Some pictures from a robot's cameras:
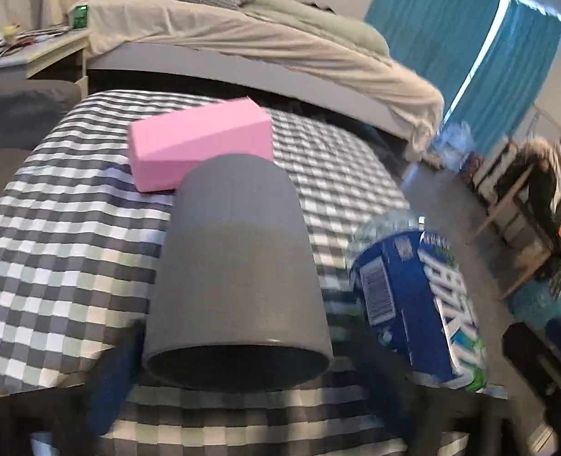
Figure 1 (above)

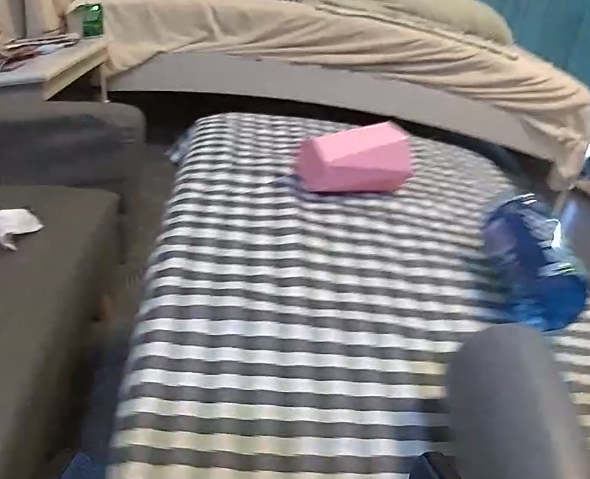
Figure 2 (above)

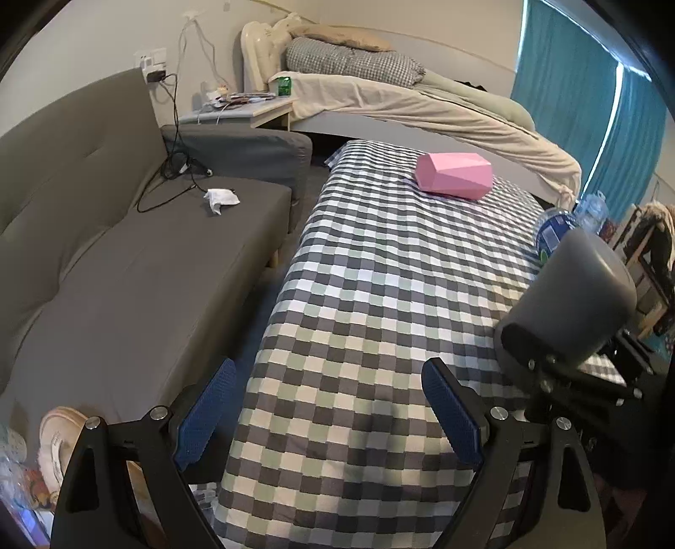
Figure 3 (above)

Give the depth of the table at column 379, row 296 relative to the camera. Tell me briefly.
Around 0.179 metres.
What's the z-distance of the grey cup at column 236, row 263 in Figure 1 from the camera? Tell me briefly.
Close to 0.089 metres.
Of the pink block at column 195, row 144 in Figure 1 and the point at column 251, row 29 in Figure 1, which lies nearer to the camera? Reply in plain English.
Going with the pink block at column 195, row 144 in Figure 1.
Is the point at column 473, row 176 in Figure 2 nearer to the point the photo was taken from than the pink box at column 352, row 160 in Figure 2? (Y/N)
N
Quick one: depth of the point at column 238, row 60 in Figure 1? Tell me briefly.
About 1.065 metres.
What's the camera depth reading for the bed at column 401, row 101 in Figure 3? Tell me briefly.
Somewhere near 1.048 metres.
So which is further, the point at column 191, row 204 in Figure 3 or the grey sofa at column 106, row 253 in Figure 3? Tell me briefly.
the point at column 191, row 204 in Figure 3
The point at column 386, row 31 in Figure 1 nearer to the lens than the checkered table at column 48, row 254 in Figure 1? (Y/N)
N
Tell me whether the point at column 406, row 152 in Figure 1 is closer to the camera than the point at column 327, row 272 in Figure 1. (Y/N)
N
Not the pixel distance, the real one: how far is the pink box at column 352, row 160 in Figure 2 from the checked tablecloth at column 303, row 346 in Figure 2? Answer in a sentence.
It's about 0.194 metres.
